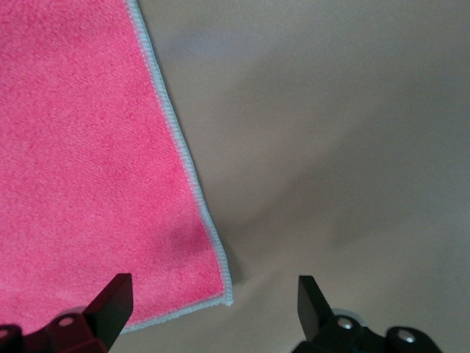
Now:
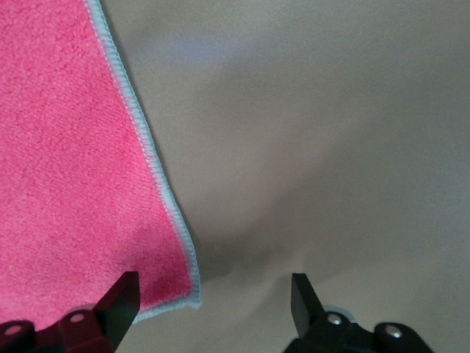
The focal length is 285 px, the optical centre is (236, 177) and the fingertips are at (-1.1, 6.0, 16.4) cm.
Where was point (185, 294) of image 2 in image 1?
[219, 294]
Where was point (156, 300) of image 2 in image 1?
[194, 298]
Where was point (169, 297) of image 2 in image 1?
[205, 296]
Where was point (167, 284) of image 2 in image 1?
[203, 285]
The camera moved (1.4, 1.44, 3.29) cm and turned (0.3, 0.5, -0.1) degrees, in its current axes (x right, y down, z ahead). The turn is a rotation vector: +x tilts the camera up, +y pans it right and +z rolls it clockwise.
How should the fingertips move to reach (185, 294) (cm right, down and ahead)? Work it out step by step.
Same point in image 1: (219, 294)
Lens distortion: small
With the camera's turn undone = (219, 294) rotated by (-0.3, -0.5, 0.1) degrees = (216, 296)
Parallax in x = 216 − 185 = 31 px
Pixels from centre = 216 − 236 = -20 px
Depth = (focal length × move right − pixels from centre × move ahead) / parallax = (285 × 1.4 − (-20) × 3.29) / 31 = (399 − (-65.8)) / 31 = 464.8 / 31 = 15.0 cm
Right of the camera = (x − centre x) × depth / focal length = (185 − 236) × 15.0 / 285 = -2.7 cm
Down from the camera = (y − centre y) × depth / focal length = (294 − 177) × 15.0 / 285 = 6.2 cm
Offset = (right, down, depth) − fingertips = (-2.7, 6.2, 15.0) − (-1.1, 6.0, 16.4) = (-1.6, 0.2, -1.4) cm
Between the fingers? yes
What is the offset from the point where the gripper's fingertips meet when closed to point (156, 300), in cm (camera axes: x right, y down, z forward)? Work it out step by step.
Same point in image 1: (194, 298)
Lens distortion: small
With the camera's turn undone = (194, 298) rotated by (-0.3, -0.5, 0.1) degrees = (191, 300)
Parallax in x = 191 − 156 = 35 px
Pixels from centre = 191 − 236 = -45 px
Depth = (focal length × move right − pixels from centre × move ahead) / parallax = (285 × 1.4 − (-45) × 3.29) / 35 = (399 − (-148.05)) / 35 = 547.05 / 35 = 15.6 cm
Right of the camera = (x − centre x) × depth / focal length = (156 − 236) × 15.6 / 285 = -4.4 cm
Down from the camera = (y − centre y) × depth / focal length = (300 − 177) × 15.6 / 285 = 6.7 cm
Offset = (right, down, depth) − fingertips = (-4.4, 6.7, 15.6) − (-1.1, 6.0, 16.4) = (-3.3, 0.7, -0.8) cm
Between the fingers? maybe
